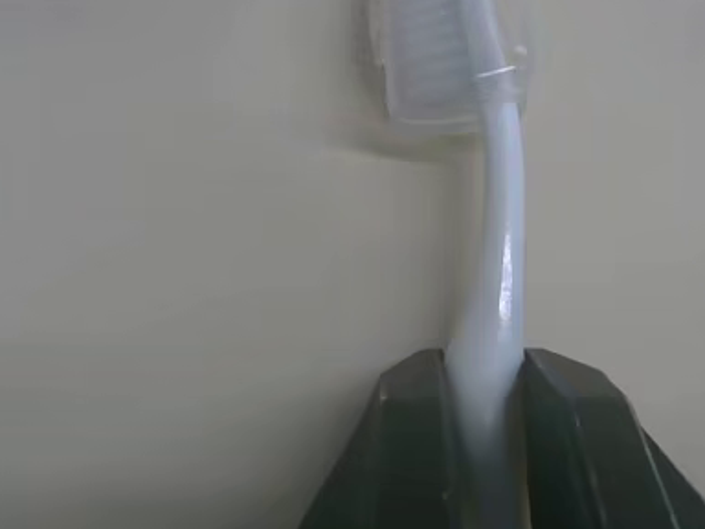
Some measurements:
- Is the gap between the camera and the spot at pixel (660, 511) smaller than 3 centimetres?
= No.
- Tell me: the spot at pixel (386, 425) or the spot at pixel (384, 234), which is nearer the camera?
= spot at pixel (386, 425)
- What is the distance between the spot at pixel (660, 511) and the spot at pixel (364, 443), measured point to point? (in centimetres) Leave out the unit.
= 2.8
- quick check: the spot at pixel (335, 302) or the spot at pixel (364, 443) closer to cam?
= spot at pixel (364, 443)
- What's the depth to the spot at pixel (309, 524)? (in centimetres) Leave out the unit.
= 6.5
